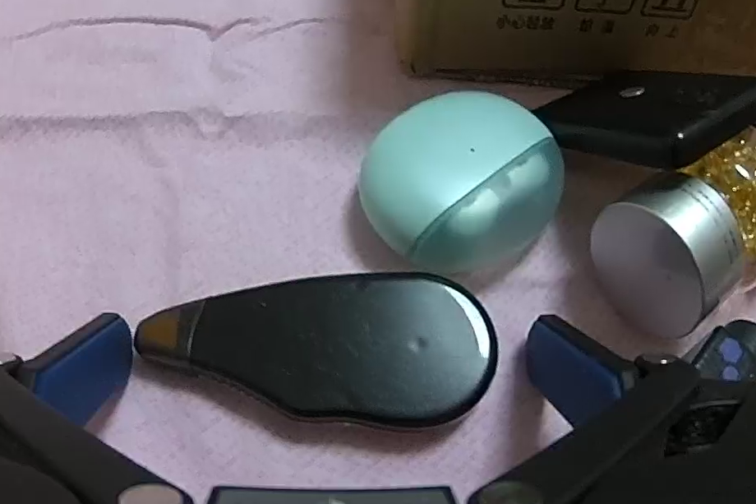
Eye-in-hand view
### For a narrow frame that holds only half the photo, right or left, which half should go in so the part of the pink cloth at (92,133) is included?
left

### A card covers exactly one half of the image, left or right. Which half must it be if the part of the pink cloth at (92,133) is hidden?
left

